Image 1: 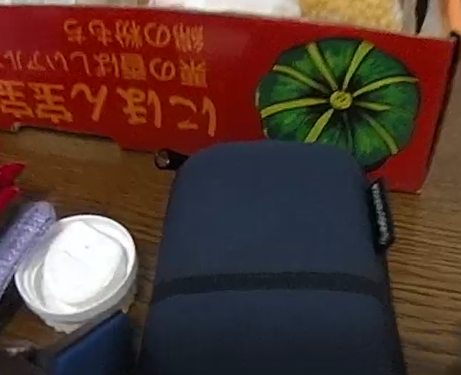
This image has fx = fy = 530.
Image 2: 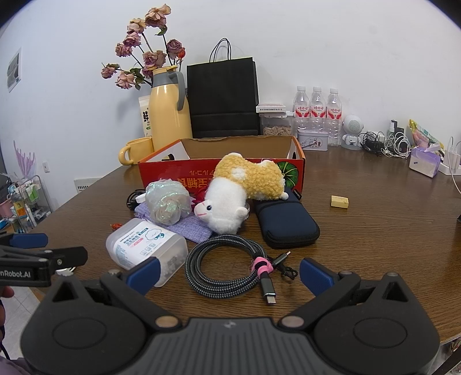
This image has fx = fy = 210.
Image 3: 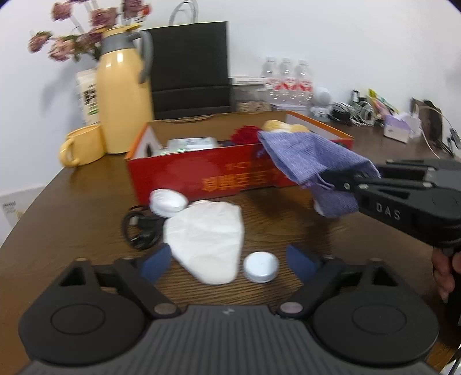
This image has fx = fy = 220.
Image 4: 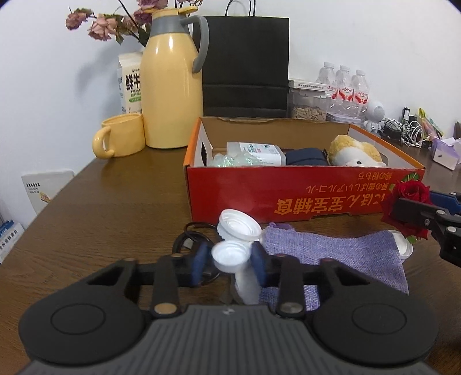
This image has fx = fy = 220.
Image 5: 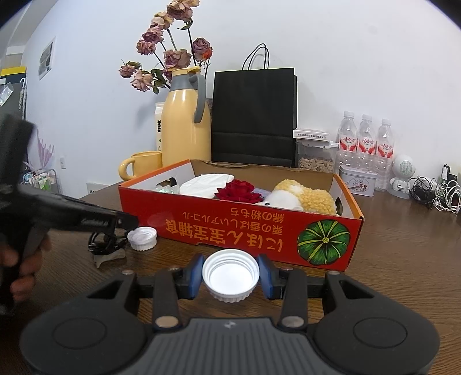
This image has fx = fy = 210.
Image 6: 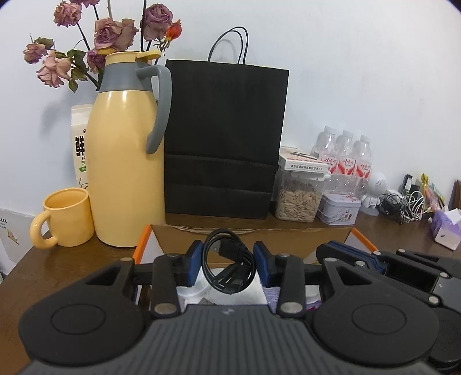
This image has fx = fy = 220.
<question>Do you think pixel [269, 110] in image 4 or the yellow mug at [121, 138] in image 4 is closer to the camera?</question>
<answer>yellow mug at [121, 138] in image 4</answer>
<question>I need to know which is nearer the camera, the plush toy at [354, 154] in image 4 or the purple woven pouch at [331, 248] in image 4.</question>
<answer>purple woven pouch</answer>
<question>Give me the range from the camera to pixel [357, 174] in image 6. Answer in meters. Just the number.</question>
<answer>0.531</answer>
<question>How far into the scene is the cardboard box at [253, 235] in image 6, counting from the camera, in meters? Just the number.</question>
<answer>0.304</answer>
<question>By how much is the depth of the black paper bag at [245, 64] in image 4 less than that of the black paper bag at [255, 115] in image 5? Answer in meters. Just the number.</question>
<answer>0.088</answer>
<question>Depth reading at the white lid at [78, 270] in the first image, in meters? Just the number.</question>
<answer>0.164</answer>
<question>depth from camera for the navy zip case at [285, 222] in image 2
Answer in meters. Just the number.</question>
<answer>0.269</answer>
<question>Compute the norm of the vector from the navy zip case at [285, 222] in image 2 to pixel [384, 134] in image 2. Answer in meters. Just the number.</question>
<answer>0.781</answer>
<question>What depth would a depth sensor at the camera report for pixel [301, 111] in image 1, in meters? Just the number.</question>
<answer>0.194</answer>
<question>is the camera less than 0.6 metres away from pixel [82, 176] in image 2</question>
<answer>nope</answer>
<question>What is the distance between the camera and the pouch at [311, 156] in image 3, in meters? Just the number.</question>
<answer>0.202</answer>
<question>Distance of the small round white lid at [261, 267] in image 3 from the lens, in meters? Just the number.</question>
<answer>0.172</answer>
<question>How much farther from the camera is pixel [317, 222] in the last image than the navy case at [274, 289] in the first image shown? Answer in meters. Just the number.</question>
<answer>0.347</answer>
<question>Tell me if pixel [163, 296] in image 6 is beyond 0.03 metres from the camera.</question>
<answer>yep</answer>
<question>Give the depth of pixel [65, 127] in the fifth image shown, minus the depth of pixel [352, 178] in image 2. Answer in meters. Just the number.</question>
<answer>0.666</answer>
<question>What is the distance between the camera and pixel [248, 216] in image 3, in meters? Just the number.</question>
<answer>0.252</answer>
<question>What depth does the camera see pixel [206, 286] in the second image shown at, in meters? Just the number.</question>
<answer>0.203</answer>
